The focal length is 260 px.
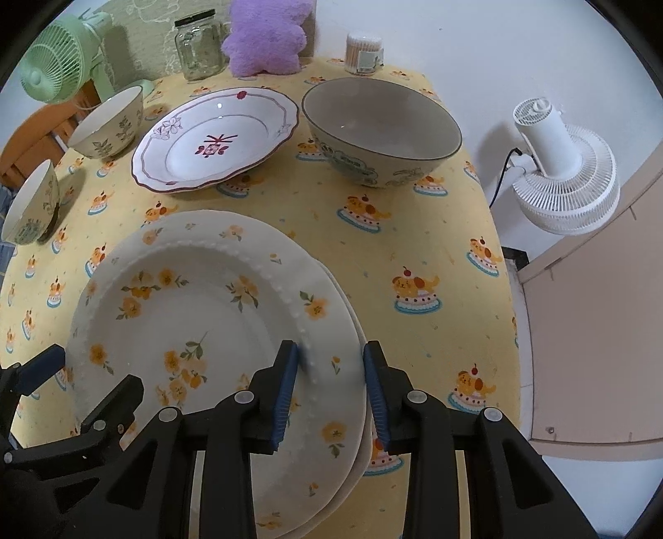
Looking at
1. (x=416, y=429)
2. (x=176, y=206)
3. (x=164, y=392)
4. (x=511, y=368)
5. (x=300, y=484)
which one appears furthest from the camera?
(x=176, y=206)

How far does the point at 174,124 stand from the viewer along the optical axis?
21.2 centimetres

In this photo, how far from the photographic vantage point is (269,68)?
0.29 meters

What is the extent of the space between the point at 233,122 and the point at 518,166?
511 millimetres

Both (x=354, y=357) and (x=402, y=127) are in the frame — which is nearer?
(x=354, y=357)

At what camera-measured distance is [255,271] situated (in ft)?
0.41

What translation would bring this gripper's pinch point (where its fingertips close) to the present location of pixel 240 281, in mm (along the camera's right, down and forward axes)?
(-48, -38, 0)

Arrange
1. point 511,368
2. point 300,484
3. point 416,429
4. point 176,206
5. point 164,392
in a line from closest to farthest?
point 416,429 < point 300,484 < point 164,392 < point 511,368 < point 176,206

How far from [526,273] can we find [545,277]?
132mm

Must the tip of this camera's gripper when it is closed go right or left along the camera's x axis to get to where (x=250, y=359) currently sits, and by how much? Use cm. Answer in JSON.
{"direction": "left", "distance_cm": 4.5}

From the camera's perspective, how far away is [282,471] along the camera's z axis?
103mm

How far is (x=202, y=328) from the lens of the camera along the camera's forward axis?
0.14m

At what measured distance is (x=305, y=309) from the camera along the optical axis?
119mm

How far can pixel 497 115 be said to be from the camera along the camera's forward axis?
15.95 inches

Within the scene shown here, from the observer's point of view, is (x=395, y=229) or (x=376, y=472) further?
(x=395, y=229)

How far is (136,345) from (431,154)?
0.848 feet

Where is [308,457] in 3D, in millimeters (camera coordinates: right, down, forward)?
(-10, 81, 100)

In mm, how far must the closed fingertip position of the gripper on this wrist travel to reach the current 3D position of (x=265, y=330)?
37

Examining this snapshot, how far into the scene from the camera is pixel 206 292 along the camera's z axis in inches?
5.42

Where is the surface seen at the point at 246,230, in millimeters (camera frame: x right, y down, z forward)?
(-46, -30, 134)

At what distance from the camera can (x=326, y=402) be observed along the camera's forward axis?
0.348ft

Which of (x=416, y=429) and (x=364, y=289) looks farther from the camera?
(x=364, y=289)

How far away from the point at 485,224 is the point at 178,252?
255mm

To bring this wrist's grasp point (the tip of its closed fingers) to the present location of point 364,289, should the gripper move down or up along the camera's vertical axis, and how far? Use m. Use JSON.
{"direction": "up", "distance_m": 0.033}

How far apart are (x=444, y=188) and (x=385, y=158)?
0.12 m

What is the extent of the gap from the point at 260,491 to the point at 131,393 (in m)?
0.09

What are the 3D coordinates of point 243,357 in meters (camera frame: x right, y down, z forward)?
(-0.048, 0.041, 0.134)
